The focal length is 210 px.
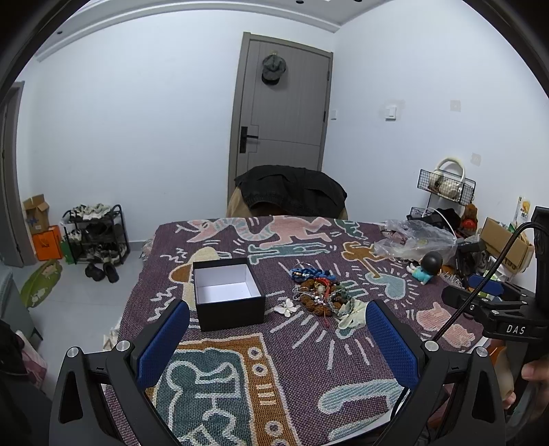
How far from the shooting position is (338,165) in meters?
1.704

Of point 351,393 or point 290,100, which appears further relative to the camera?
point 290,100

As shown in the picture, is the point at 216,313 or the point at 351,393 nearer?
the point at 351,393

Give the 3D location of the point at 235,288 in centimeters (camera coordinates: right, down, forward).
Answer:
(-7.9, 9.6, 39.4)

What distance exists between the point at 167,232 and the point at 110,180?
1.504 metres

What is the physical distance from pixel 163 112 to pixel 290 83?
112.3cm

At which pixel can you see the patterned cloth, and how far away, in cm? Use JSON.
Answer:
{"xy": [302, 371], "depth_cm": 24.9}

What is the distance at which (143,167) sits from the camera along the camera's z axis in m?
1.470

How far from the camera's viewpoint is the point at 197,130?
4.910 ft

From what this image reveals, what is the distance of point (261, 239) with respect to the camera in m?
0.601

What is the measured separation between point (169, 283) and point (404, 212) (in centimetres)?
121.8

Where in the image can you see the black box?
(228, 296)

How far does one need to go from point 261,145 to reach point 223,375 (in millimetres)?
1791

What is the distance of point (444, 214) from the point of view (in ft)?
2.361

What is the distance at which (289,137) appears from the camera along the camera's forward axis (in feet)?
5.766

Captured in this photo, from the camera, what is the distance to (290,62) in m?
1.406

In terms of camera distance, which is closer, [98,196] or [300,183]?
[300,183]

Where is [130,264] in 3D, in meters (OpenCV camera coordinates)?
(-1.285, 0.231, 1.540)

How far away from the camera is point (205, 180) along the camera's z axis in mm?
1715
